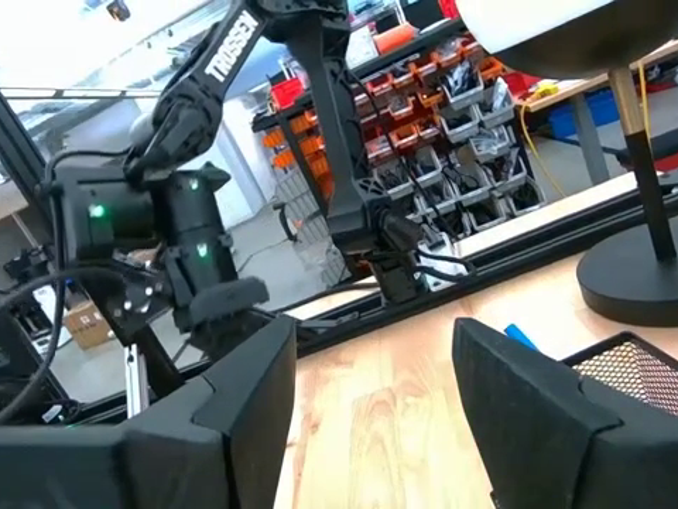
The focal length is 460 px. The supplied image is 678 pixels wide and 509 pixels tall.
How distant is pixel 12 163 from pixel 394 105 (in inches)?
69.57

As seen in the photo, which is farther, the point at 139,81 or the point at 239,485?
the point at 139,81

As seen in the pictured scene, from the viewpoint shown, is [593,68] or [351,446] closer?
[593,68]

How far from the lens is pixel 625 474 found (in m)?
0.053

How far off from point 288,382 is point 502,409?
0.041 metres

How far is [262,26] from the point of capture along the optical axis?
47.8 cm

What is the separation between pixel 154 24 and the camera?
447.6 centimetres

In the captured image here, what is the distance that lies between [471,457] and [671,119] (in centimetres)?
404.5

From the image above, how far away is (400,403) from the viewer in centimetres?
43.8

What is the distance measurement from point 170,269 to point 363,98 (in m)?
1.857

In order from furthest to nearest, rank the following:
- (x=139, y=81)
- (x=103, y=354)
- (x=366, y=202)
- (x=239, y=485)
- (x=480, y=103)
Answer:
1. (x=139, y=81)
2. (x=103, y=354)
3. (x=480, y=103)
4. (x=366, y=202)
5. (x=239, y=485)

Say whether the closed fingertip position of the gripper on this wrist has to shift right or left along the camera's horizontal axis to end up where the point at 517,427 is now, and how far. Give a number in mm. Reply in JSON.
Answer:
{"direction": "right", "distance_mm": 22}

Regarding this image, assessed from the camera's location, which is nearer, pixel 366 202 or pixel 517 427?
pixel 517 427

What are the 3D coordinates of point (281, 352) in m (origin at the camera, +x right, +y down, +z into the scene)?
(-0.011, 0.018, 0.085)

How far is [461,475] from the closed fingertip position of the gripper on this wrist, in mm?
278

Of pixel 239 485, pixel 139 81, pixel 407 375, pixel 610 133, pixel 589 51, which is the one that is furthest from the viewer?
pixel 139 81

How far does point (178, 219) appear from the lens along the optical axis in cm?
38.8

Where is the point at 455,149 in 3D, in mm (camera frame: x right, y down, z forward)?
(542, -491, 2144)

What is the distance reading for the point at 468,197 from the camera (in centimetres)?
218.2

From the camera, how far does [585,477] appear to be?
6.0 centimetres

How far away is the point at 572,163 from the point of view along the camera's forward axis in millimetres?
3034

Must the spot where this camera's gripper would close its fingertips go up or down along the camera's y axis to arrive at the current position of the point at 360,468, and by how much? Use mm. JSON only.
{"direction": "down", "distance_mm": 161}

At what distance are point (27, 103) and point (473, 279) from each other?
5.100 metres

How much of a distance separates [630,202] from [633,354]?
0.407m

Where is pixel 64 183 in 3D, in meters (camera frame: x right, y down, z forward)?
(-0.210, -0.054, 0.340)

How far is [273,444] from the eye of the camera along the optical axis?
3.21 inches

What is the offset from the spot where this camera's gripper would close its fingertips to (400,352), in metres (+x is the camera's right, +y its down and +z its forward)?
(0.061, 0.092, 0.409)
